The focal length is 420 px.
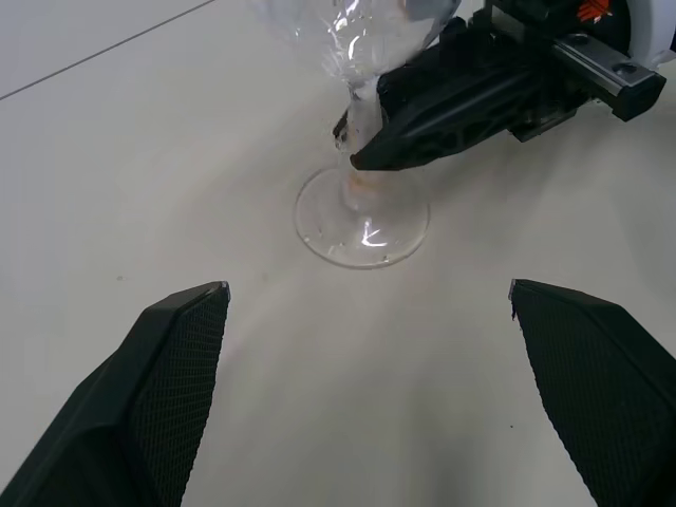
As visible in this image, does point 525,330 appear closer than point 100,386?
No

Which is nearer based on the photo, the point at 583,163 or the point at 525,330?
the point at 525,330

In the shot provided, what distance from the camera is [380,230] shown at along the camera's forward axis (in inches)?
8.10

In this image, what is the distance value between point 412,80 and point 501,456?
5.37 inches

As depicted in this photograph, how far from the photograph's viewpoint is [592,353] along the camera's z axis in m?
0.072

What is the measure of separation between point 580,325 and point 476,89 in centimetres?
9.6

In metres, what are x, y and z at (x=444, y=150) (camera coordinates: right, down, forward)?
(0.039, -0.038, 0.151)

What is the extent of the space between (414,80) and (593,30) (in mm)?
66

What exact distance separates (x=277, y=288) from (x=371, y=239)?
0.052m

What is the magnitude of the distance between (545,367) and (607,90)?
0.100 metres

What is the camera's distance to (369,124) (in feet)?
0.473

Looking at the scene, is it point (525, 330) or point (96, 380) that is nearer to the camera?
point (96, 380)

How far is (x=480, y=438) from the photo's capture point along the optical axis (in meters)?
0.145

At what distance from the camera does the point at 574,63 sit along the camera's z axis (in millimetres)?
140

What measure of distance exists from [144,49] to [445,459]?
1.006ft

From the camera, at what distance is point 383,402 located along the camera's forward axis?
6.22 inches

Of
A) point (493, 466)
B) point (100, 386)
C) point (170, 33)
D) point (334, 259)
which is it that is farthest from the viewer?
point (170, 33)

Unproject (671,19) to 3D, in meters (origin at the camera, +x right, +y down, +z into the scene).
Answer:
(0.120, -0.084, 0.147)

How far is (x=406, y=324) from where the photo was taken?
0.177 meters

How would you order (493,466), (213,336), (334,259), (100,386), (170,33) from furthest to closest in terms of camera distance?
1. (170,33)
2. (334,259)
3. (493,466)
4. (213,336)
5. (100,386)

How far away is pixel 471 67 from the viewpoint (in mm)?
149

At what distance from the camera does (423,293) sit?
0.187m

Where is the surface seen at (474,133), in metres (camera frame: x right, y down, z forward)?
(0.050, -0.044, 0.150)
